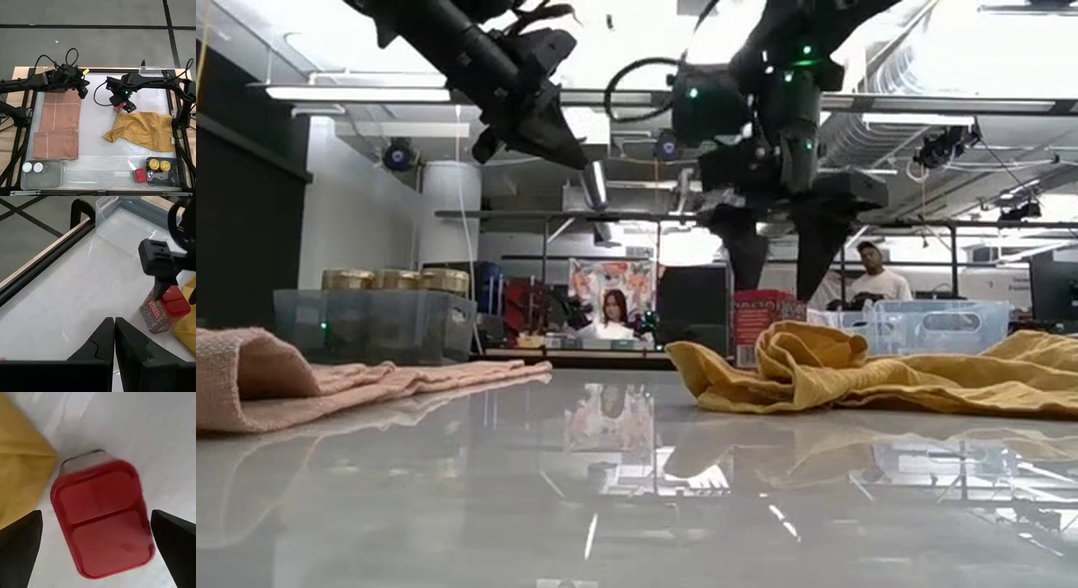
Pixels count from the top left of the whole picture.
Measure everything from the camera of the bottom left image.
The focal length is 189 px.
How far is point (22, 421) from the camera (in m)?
0.160
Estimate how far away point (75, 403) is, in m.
0.166
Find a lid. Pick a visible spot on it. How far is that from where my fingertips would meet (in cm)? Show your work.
Where the fingertips would meet: at (99, 518), depth ≈ 10.9 cm
Lid: at (101, 517), depth ≈ 10.4 cm
Forward = object depth - fingertip depth = 10.4 - 10.9 = -0.5 cm
Right of the fingertips ≈ 0.1 cm
Down from the fingertips ≈ -0.1 cm
Straight-line distance = sqrt(forward^2 + right^2 + down^2) = sqrt((-0.5)^2 + 0.1^2 + (-0.1)^2) = 0.5 cm
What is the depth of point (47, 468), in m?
0.164
